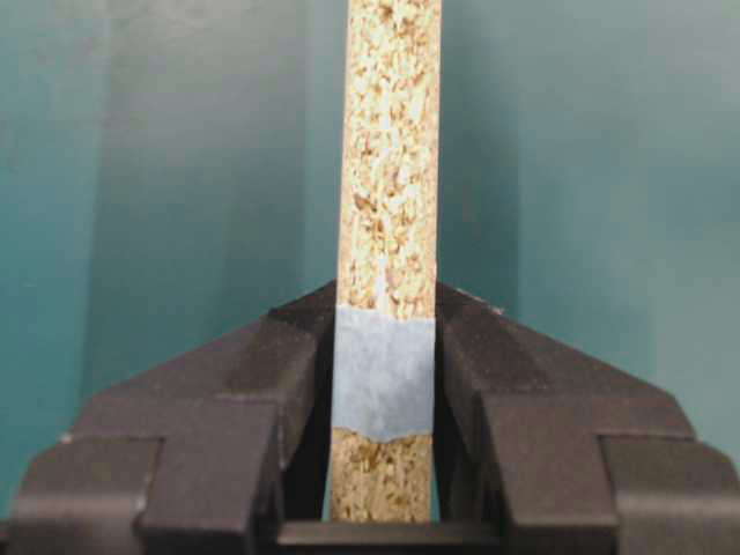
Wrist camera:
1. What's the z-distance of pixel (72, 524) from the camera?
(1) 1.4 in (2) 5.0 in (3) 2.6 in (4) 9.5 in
3
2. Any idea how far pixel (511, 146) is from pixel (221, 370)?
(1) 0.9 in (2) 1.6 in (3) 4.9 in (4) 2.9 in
3
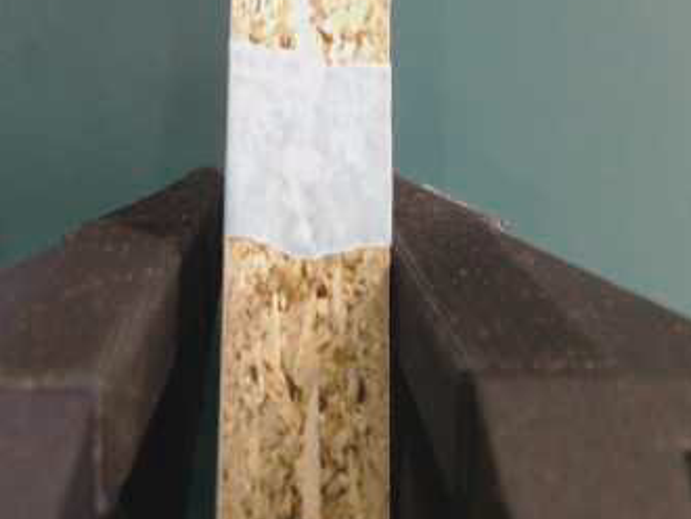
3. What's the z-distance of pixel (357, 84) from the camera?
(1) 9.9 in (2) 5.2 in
2
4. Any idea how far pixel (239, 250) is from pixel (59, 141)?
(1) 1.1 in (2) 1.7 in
2
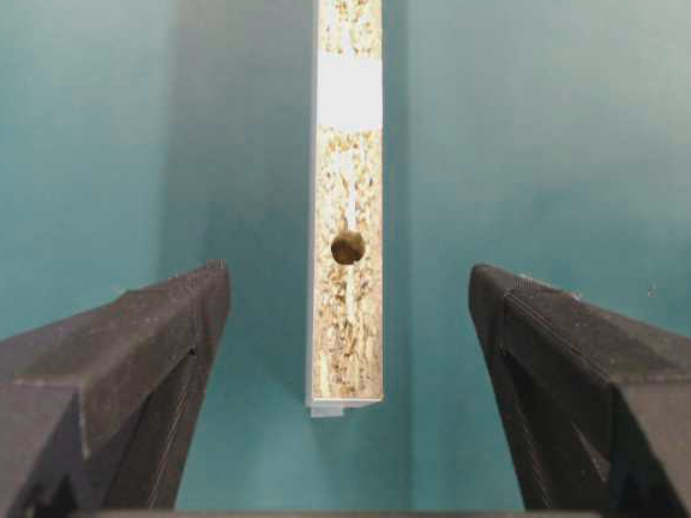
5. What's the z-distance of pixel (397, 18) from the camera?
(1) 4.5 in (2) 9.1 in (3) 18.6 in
2
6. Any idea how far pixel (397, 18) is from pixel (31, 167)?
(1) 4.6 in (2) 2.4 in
1
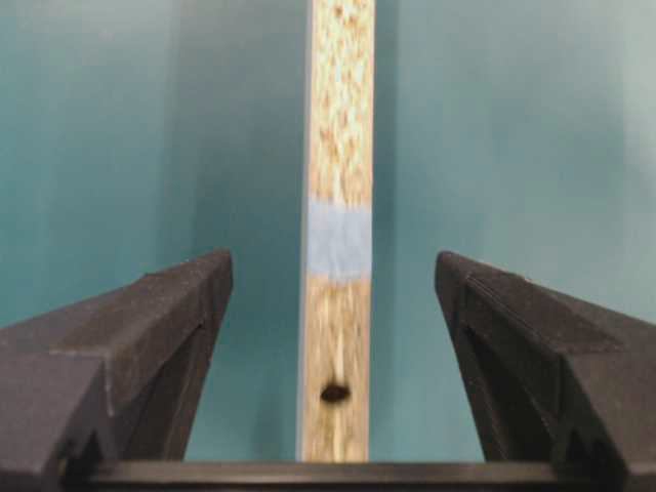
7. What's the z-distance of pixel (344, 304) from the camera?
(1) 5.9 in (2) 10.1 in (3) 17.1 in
1
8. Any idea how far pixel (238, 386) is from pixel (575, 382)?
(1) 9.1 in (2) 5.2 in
2
